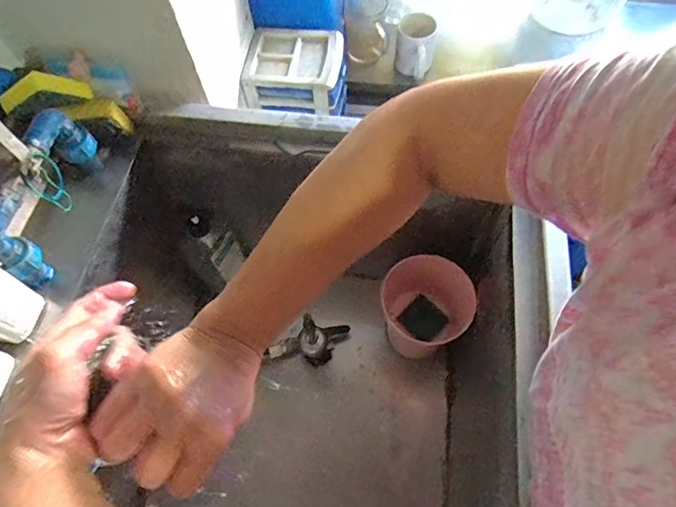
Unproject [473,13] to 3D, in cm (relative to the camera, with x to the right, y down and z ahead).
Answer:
(35.0, -62.0, 116.1)

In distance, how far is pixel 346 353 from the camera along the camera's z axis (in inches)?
36.16

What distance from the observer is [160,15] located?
543mm

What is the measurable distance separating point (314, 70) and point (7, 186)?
1.705ft

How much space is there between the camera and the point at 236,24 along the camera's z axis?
772mm

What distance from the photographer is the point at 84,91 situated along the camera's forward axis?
602mm

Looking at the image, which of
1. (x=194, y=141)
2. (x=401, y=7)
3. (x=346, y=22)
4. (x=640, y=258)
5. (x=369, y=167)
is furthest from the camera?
(x=401, y=7)

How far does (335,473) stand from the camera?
0.845 meters

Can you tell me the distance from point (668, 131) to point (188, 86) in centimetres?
58.8

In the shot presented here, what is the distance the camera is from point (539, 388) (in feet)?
1.066

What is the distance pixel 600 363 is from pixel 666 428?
0.048 m

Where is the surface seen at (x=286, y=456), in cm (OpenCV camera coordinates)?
(-9.5, 37.1, 85.3)

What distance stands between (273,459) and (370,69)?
84.0cm

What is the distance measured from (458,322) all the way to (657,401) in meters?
0.570

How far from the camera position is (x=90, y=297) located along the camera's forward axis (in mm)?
363

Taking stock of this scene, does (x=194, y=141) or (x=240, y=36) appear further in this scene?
(x=240, y=36)

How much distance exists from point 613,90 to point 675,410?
0.159 m

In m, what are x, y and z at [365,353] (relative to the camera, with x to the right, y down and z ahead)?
(0.055, 0.199, 0.922)

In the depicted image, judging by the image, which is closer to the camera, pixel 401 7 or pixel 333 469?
pixel 333 469

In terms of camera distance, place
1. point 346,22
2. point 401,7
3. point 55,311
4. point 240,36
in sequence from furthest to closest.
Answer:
point 401,7, point 346,22, point 240,36, point 55,311

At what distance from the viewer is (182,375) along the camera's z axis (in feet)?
0.962

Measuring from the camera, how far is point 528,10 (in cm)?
112.1

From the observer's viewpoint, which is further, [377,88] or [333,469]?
[377,88]
